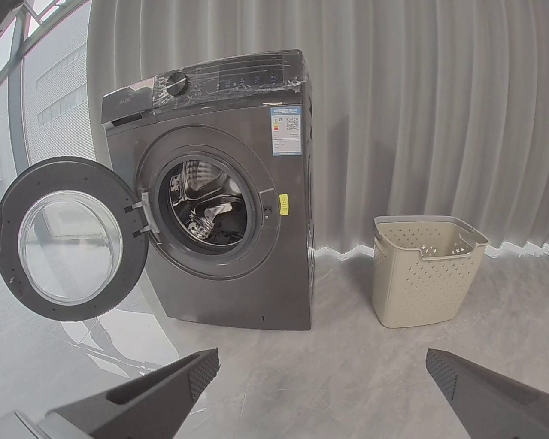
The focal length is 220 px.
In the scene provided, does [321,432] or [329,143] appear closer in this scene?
[321,432]

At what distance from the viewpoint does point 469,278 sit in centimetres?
55.1

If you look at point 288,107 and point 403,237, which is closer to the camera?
point 288,107

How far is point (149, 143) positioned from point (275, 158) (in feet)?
1.150

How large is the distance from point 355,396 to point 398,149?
1.014 metres

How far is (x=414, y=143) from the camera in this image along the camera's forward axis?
0.911 m

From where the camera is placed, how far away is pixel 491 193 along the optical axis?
852 mm

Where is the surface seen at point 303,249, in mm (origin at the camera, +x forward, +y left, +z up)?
(593, -77, -80)

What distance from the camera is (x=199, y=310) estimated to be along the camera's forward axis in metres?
0.778

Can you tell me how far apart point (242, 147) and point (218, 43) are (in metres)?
0.725

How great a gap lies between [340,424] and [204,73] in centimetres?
91.7

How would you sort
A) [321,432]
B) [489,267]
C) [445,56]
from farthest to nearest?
[489,267]
[445,56]
[321,432]

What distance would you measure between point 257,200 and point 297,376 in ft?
1.725

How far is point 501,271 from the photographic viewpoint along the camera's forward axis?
80.4 centimetres

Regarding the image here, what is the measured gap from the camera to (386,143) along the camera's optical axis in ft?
3.134

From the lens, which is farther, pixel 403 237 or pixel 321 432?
pixel 403 237

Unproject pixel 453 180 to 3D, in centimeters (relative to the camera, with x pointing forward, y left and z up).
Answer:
(91.0, -89.7, 22.1)

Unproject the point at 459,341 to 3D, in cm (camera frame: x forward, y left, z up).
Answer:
(53.5, -63.1, -42.6)

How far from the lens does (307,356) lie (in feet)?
2.072

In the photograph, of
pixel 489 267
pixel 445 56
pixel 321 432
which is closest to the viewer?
pixel 321 432

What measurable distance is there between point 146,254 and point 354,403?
746 mm

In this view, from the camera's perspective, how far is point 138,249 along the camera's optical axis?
63.1 centimetres

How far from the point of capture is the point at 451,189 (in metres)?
0.928
